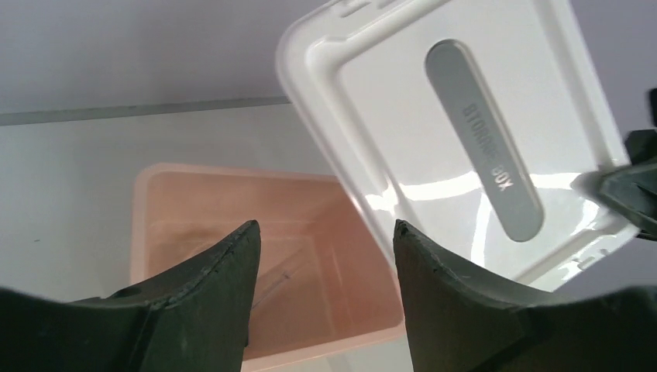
> Express the location of the lid relative to the camera as a 3D vector in mm, with the axes being x forward, y left, z up.
(242, -98, 51)
